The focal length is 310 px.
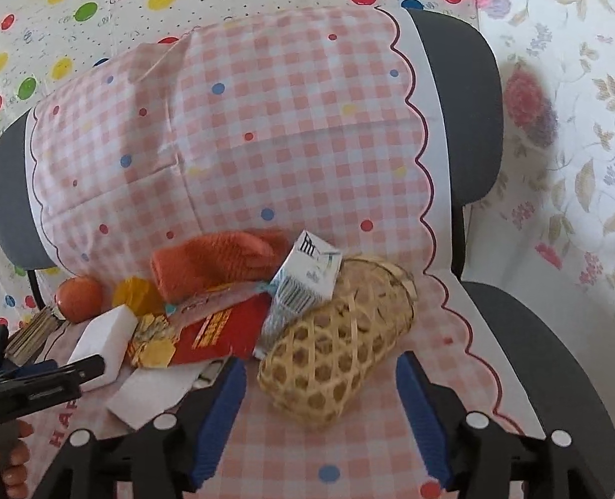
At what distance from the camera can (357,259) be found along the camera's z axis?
0.262m

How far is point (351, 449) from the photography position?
0.186 meters

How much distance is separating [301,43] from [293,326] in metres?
0.307

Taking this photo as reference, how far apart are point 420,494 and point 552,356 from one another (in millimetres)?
186

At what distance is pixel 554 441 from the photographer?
4.9 cm

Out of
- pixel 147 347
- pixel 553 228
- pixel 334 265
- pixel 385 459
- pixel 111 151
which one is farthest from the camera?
pixel 553 228

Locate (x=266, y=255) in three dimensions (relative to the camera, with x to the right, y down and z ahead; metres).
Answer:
(-0.048, 0.007, 0.360)

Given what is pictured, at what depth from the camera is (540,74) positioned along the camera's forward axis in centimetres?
35.3

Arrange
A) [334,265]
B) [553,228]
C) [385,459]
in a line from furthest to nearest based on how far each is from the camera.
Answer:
1. [553,228]
2. [334,265]
3. [385,459]

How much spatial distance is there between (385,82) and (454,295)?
0.256 meters

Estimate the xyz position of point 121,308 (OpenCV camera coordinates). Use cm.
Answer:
(-21.5, 6.1, 30.5)

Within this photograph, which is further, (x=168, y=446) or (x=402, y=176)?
(x=402, y=176)

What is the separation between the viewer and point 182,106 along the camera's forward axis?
0.308 metres

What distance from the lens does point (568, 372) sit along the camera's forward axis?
0.191 metres

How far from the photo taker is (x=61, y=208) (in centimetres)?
33.6

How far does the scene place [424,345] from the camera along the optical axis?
0.268 m

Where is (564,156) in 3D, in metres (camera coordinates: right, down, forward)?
(0.415, -0.172, 0.360)

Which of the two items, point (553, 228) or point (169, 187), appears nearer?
point (169, 187)

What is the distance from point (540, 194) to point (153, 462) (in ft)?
2.021

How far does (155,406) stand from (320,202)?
272mm

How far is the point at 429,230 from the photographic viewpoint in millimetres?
357

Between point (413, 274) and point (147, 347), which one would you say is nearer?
point (147, 347)

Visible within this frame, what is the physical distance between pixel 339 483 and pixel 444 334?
0.583 feet
